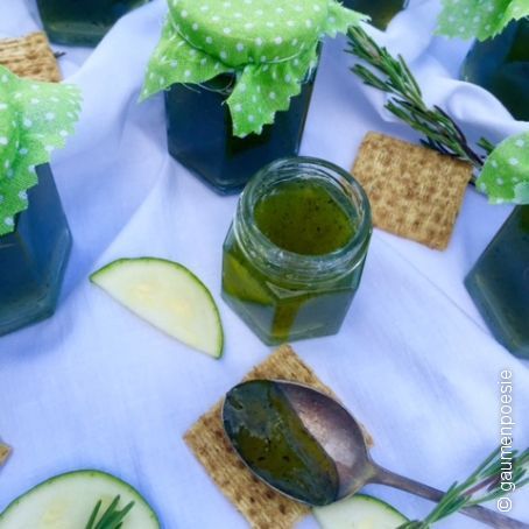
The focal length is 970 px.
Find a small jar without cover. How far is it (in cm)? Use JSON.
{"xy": [297, 251], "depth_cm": 34.6}
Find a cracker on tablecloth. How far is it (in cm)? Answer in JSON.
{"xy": [411, 188], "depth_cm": 39.9}
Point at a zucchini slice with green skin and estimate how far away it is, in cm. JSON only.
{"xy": [166, 300], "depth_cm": 36.8}
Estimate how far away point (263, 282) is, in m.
0.343
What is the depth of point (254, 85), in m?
0.336
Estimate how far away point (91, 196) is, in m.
0.396
